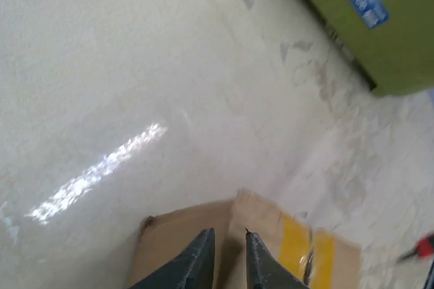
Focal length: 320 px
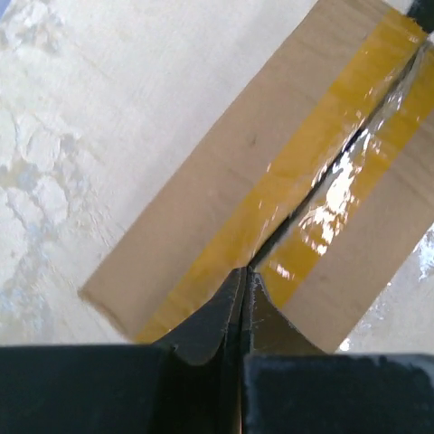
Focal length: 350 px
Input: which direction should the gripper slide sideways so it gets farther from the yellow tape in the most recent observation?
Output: left
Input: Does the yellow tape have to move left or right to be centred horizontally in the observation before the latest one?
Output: left
